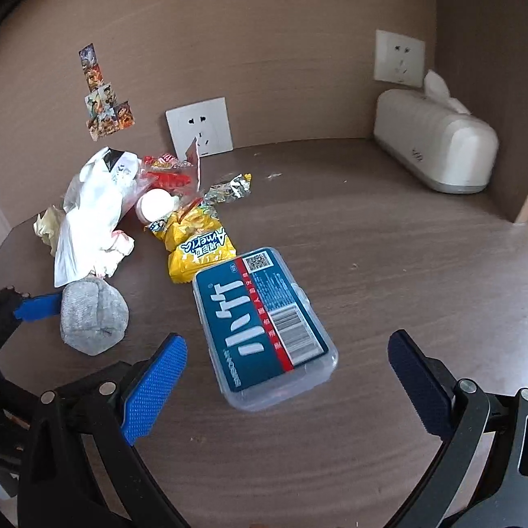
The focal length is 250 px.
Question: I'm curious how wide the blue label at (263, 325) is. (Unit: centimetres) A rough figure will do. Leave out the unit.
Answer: 5

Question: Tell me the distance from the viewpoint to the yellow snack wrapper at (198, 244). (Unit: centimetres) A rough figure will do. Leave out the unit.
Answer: 17

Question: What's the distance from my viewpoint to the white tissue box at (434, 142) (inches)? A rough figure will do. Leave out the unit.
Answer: 8

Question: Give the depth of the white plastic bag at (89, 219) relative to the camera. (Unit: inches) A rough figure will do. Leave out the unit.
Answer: 5

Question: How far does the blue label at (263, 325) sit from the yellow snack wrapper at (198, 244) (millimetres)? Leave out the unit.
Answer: 86

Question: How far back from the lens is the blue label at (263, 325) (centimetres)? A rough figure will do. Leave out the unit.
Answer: 12

